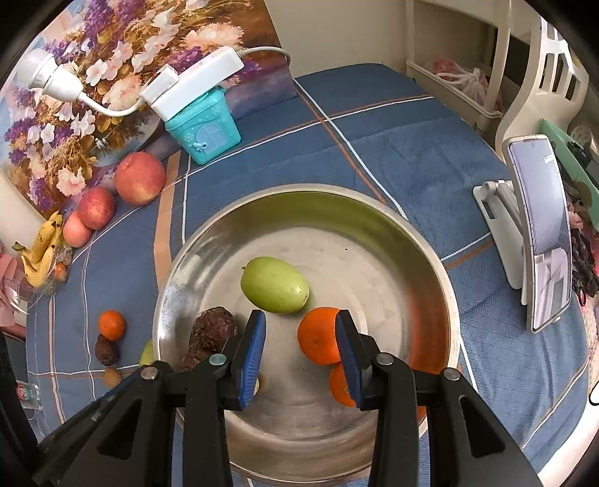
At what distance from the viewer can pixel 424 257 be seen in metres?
0.138

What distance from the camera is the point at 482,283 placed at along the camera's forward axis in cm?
14.7

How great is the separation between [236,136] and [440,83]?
357 millimetres

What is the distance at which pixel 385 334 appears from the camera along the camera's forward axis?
0.153m

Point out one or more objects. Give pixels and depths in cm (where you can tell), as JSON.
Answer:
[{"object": "teal toy house", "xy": [204, 131], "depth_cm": 23.2}, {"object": "stand", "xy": [508, 250]}, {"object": "green mango", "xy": [275, 285], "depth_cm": 15.1}, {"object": "steel bowl", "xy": [374, 240], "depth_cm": 17.1}, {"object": "dark brown fruit", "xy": [213, 333], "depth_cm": 15.5}]

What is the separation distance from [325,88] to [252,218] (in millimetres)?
265

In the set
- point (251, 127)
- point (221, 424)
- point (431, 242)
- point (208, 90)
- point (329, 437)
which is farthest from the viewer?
point (251, 127)

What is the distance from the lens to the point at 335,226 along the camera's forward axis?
18.7cm

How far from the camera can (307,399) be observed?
0.148m

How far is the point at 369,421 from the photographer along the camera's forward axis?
0.422 ft

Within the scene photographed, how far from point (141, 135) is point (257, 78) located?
20.1cm

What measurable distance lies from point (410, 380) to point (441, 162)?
0.227m

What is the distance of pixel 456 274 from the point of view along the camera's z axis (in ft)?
0.511

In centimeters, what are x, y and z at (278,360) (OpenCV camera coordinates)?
(-1.5, 8.0, 16.4)

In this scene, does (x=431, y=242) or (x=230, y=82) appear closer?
(x=431, y=242)

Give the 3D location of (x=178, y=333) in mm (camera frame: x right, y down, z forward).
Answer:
(-105, 67, 173)

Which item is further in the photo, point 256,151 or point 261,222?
point 256,151

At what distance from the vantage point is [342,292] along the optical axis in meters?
0.174
